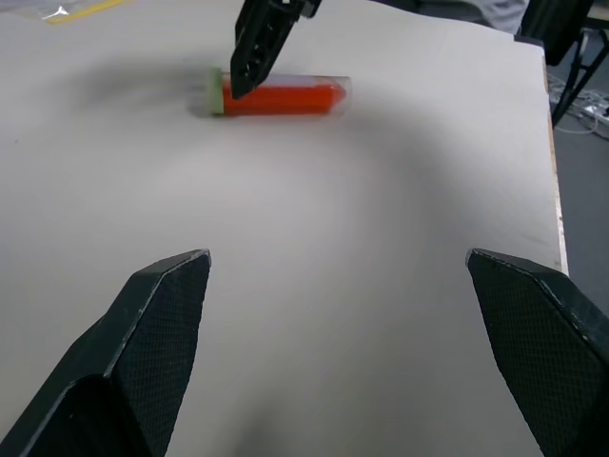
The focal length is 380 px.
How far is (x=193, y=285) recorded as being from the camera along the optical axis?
0.293 ft

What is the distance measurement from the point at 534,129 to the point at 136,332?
37.2 cm

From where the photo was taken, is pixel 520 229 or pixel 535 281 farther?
pixel 520 229

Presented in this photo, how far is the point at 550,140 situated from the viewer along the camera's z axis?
12.72 inches

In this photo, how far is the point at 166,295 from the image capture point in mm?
73

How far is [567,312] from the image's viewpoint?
6.4 cm

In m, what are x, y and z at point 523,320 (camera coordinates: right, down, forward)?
(0.044, 0.018, 0.076)

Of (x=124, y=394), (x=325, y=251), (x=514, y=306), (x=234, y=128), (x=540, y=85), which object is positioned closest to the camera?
(x=124, y=394)

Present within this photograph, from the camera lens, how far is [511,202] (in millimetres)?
252

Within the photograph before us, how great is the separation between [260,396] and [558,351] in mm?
104

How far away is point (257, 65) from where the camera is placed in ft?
0.862

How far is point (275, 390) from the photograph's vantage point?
0.467ft

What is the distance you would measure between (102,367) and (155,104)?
0.936ft

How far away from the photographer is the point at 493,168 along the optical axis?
280 millimetres

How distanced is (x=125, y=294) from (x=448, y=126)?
31.0 cm

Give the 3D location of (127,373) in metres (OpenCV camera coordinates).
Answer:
(-0.028, 0.022, 0.058)

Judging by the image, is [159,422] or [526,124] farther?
[526,124]

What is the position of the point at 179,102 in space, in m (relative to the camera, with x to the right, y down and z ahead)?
(-0.101, -0.103, 0.303)

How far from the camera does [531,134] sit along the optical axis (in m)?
0.325

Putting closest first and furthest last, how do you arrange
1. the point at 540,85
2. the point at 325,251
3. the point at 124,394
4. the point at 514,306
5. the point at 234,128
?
the point at 124,394 < the point at 514,306 < the point at 325,251 < the point at 234,128 < the point at 540,85

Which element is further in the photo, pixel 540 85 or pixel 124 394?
pixel 540 85

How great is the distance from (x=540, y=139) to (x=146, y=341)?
0.356m

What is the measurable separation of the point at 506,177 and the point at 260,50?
0.197 meters
